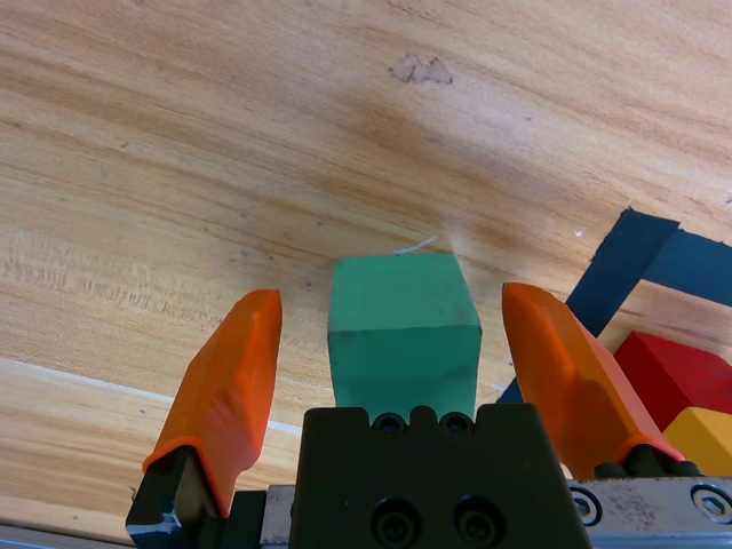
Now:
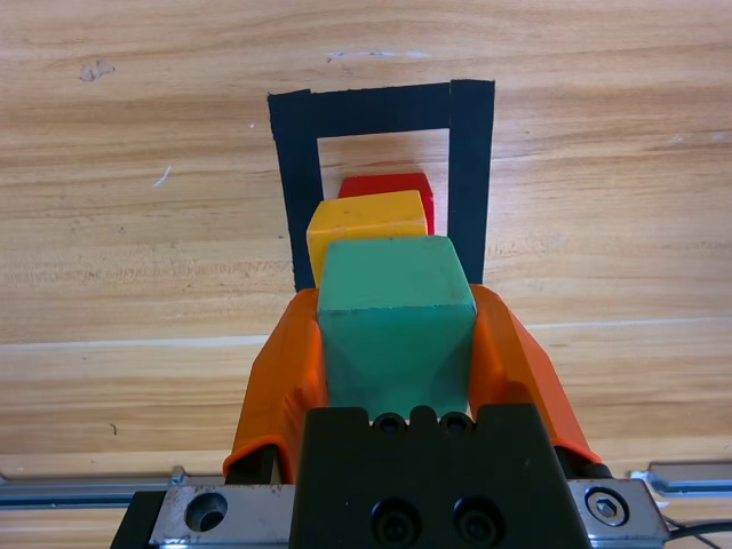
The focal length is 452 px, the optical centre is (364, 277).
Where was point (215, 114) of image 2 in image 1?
[544, 202]
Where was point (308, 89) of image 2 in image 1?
[677, 222]
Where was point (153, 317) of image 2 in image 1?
[278, 395]
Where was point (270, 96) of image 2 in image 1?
[628, 210]
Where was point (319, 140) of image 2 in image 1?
[642, 281]
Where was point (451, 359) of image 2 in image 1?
moved
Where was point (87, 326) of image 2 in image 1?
[171, 377]
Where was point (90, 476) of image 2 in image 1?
[61, 531]
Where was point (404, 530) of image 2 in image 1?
on the gripper
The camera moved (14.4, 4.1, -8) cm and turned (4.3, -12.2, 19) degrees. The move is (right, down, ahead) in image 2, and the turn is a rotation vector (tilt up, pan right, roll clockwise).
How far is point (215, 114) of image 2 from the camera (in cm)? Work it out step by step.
Same point in image 1: (544, 202)
Lens distortion: small
Corrected for the turn = (544, 202) rotated by (-4.3, 12.2, -19) degrees = (628, 154)
Parallax in x = 628 - 215 = 413 px
Pixels from centre = 628 - 364 = 264 px
Depth = (focal length × move right - pixels from centre × move ahead) / parallax = (452 × 14.4 - 264 × (-8)) / 413 = (6508.8 - (-2112)) / 413 = 8620.8 / 413 = 20.9 cm
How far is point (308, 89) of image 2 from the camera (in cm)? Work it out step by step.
Same point in image 1: (677, 222)
Lens distortion: small
Corrected for the turn = (677, 222) rotated by (-4.3, 12.2, -19) degrees = (799, 115)
Parallax in x = 799 - 308 = 491 px
Pixels from centre = 799 - 364 = 435 px
Depth = (focal length × move right - pixels from centre × move ahead) / parallax = (452 × 14.4 - 435 × (-8)) / 491 = (6508.8 - (-3480)) / 491 = 9988.8 / 491 = 20.3 cm
